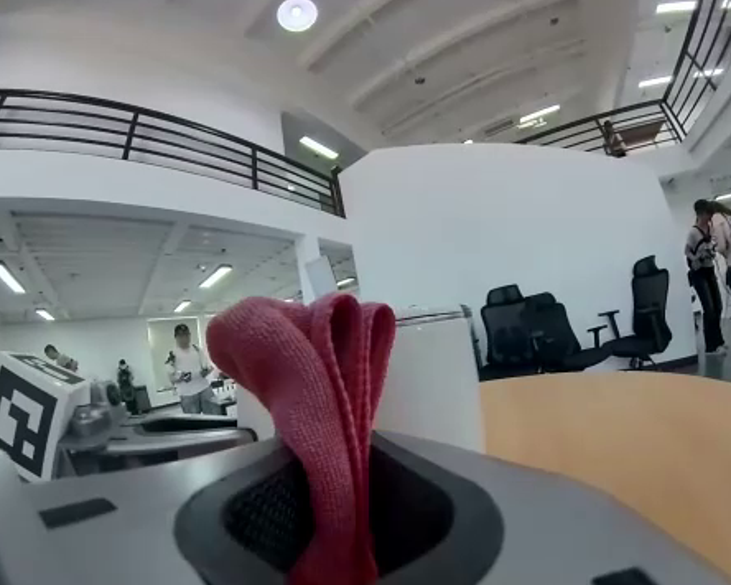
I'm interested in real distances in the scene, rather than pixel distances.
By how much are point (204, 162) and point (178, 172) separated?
59.9cm

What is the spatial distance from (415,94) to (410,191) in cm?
411.3

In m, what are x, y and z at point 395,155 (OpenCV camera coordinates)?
(0.466, -2.001, 3.440)

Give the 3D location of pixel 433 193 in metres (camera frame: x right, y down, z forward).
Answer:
(0.890, -1.276, 3.106)

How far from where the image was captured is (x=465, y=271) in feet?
9.43

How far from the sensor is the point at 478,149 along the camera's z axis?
280.6cm

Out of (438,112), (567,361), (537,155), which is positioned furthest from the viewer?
(438,112)

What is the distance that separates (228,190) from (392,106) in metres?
5.28

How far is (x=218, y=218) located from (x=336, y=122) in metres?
3.78

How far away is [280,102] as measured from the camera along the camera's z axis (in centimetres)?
373.9

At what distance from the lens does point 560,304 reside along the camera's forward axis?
7.468ft

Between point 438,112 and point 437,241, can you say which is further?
point 438,112

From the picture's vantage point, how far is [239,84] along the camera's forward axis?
305.6 centimetres

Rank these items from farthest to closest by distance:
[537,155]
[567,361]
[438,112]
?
1. [438,112]
2. [537,155]
3. [567,361]

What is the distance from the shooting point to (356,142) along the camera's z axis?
5127 mm

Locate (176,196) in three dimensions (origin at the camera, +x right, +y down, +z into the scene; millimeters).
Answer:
(-1789, -953, 1957)

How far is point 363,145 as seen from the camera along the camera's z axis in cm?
529.7

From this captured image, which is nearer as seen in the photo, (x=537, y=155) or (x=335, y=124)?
(x=537, y=155)

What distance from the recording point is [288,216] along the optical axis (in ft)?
9.97

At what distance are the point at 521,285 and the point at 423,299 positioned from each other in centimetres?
115.1

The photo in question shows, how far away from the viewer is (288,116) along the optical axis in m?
4.13

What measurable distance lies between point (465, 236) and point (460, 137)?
570.9 centimetres

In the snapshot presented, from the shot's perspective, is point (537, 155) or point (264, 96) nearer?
point (537, 155)
